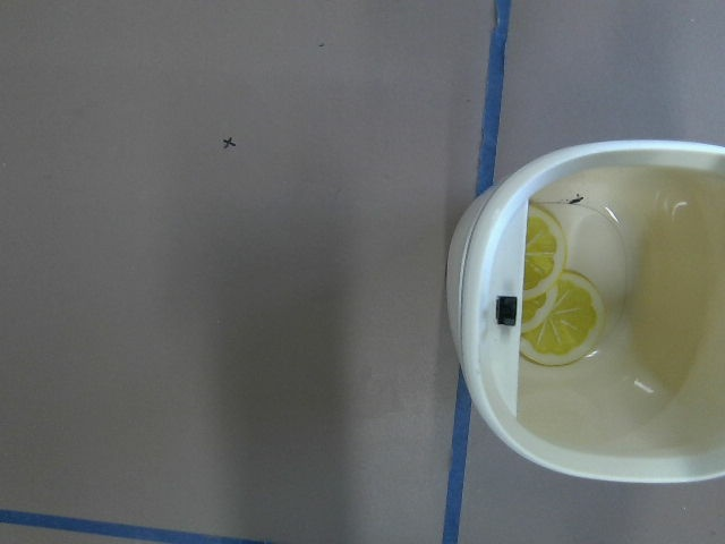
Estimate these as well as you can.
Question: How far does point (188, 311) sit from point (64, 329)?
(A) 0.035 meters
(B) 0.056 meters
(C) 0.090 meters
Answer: (C)

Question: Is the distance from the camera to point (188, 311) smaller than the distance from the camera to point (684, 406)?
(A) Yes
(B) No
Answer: (B)

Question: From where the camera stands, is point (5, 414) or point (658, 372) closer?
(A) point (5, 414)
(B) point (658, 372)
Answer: (B)

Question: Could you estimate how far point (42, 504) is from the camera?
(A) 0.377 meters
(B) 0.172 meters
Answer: (A)

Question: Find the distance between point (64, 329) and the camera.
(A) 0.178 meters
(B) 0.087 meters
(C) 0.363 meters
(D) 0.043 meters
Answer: (C)

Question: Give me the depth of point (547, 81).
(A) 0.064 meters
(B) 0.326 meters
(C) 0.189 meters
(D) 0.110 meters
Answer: (B)

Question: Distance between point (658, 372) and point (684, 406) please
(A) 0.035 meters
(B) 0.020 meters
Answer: (A)

